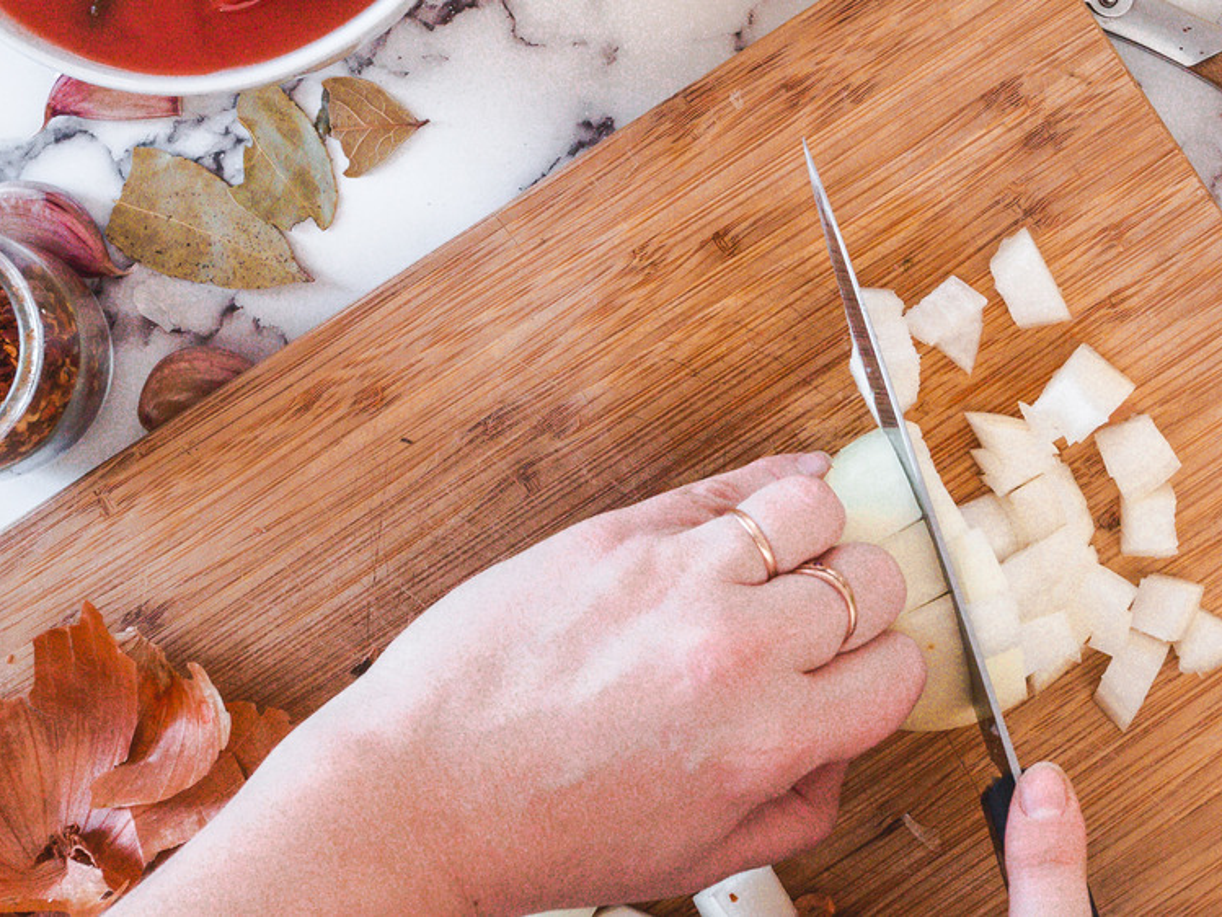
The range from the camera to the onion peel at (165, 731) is 29.9 cm.
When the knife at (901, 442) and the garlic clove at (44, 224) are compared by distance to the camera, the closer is the knife.
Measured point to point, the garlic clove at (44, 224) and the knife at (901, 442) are 23.4 cm apart.
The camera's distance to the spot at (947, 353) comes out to 31.5 cm.
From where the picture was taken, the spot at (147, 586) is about 32.0 cm away.
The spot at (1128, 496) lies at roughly 31.2 cm from the camera.
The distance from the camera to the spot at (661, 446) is 31.8 cm.
